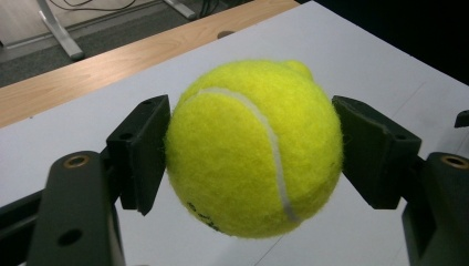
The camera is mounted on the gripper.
(1) How far does the camera sit from the yellow-green tennis ball (cm)?
Solution: approx. 7.5 cm
(2) teleop here, will the yellow-green tennis ball fit between the pads at 3 cm open? Write 1 for yes and 0 for no.
Solution: 0
